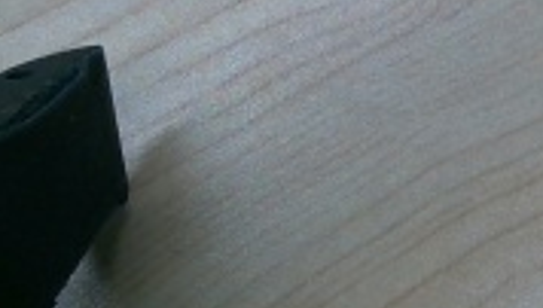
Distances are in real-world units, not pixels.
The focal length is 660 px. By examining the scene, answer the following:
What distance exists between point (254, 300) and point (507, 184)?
0.130 ft

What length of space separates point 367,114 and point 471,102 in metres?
0.016

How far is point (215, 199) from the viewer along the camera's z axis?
3.99 inches

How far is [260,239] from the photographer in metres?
0.098

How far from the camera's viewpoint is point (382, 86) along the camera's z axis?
0.102m

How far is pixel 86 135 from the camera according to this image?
0.265 feet

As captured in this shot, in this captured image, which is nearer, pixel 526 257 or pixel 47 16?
pixel 526 257

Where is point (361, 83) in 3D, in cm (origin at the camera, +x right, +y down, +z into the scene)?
(1.4, -1.1, 10.3)

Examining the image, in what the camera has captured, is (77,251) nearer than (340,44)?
Yes

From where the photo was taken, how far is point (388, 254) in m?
0.094

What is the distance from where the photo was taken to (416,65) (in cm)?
10.2

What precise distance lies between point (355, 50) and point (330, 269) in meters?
0.034

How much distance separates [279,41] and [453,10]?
0.029m

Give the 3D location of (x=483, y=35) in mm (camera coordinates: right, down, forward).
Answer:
(34, -19, 101)

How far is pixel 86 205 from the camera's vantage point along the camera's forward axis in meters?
0.082

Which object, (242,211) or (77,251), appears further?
(242,211)

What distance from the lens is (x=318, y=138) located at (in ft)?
0.332

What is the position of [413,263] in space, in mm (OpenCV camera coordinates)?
(20, 16, 93)

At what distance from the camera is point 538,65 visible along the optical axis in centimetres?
9.8
